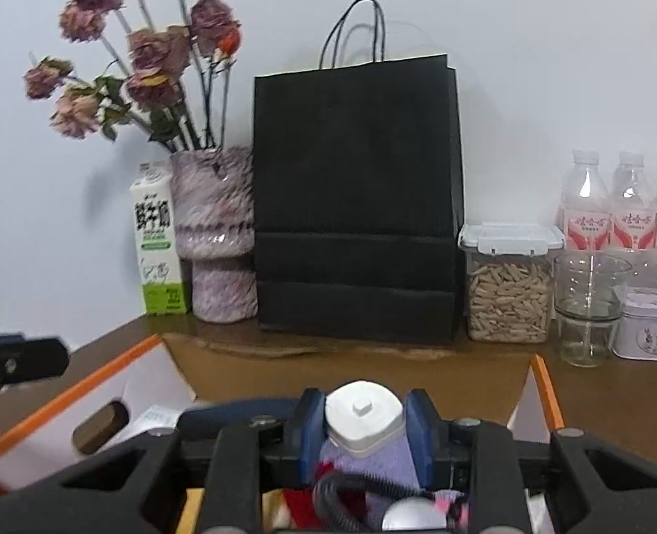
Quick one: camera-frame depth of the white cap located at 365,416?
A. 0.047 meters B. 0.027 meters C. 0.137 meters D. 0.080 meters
C
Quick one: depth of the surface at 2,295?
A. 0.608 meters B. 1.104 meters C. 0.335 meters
B
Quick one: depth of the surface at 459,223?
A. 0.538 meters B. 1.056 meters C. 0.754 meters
A
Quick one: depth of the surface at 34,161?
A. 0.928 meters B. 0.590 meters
A
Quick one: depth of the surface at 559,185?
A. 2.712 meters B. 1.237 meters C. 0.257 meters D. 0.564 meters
D
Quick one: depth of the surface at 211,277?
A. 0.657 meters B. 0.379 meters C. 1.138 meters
A
